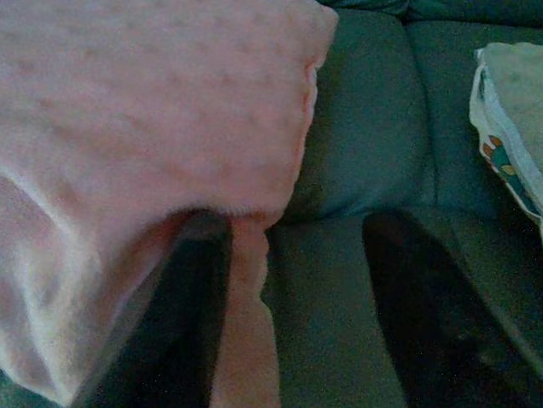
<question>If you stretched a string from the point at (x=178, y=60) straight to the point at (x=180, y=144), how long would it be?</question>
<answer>about 4.8cm</answer>
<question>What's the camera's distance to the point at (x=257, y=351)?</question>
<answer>about 10.4cm</answer>
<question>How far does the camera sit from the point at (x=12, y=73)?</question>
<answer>about 11.0cm</answer>
